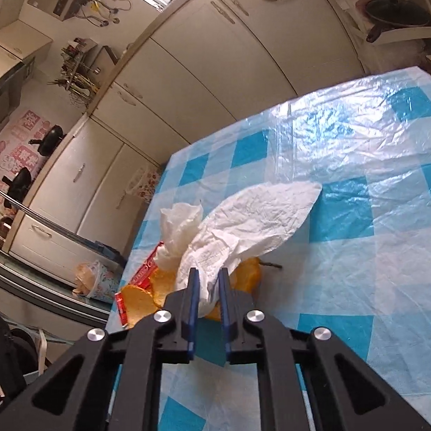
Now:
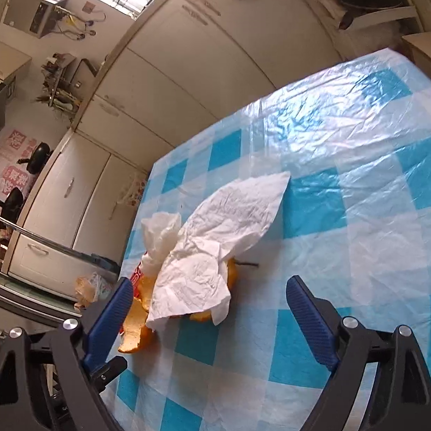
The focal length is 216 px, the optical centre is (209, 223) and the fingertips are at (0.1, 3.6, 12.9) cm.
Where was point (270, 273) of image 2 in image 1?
[294, 277]
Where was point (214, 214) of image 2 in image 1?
[238, 212]
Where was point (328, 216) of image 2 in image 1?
[356, 224]
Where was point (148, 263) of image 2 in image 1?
[164, 255]
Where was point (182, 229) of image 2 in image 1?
[202, 223]
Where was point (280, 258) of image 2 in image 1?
[305, 262]
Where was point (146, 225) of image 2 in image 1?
[165, 215]
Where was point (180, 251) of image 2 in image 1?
[198, 242]
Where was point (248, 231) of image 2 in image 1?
[271, 233]
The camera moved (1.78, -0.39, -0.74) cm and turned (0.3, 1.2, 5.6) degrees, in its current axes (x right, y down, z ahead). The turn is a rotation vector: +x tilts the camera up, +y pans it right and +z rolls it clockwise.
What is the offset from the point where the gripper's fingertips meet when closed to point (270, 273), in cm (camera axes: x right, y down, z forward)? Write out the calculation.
Same point in image 1: (294, 277)
Lens distortion: too large to triangulate
Depth ≈ 16.3 cm
Right of the camera ≈ 4.8 cm
Down from the camera ≈ 4.0 cm
From the fingertips = (right, down, depth) - fingertips = (4.8, 4.0, 16.3) - (0.1, 3.6, 12.9) = (4.7, 0.4, 3.4) cm
Between the fingers? no
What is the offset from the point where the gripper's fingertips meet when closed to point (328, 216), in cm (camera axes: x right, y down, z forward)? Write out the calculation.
Same point in image 1: (356, 224)
Lens distortion: too large to triangulate
Depth ≈ 14.5 cm
Right of the camera ≈ 9.0 cm
Down from the camera ≈ -0.5 cm
From the fingertips = (right, down, depth) - fingertips = (9.0, -0.5, 14.5) - (0.1, 3.6, 12.9) = (8.9, -4.1, 1.6) cm
Between the fingers? no
